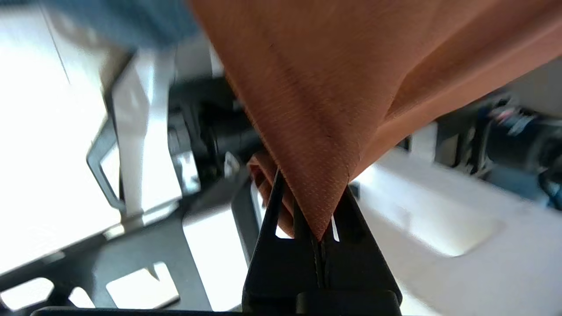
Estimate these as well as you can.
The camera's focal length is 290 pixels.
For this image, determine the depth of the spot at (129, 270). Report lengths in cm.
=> About 26.4 centimetres.
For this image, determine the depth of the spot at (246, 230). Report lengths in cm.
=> About 31.1 centimetres.
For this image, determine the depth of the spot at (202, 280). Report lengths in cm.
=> About 30.3 centimetres.
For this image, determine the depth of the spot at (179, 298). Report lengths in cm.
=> About 29.9 centimetres.
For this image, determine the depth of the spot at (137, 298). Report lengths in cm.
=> About 27.6 centimetres.
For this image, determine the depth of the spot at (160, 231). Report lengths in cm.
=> About 26.8 centimetres.
